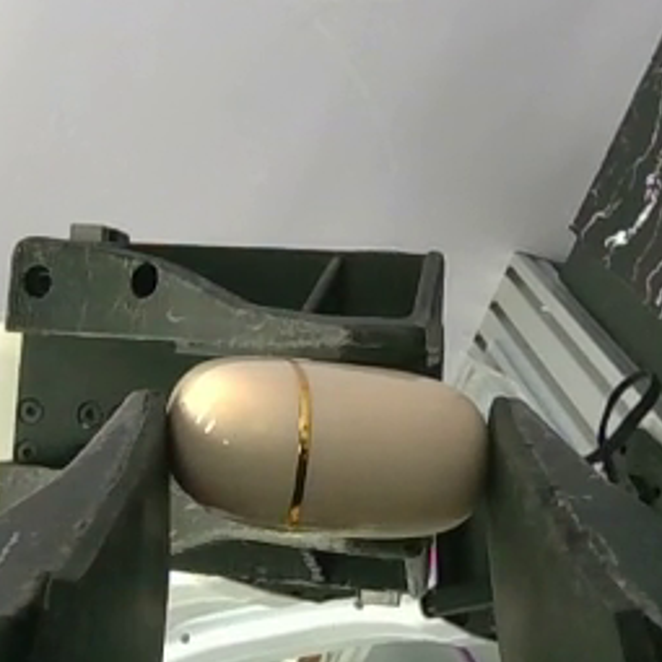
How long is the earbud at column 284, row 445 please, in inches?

1.6 inches

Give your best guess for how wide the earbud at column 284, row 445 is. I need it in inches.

0.9 inches

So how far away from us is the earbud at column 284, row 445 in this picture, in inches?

5.1 inches

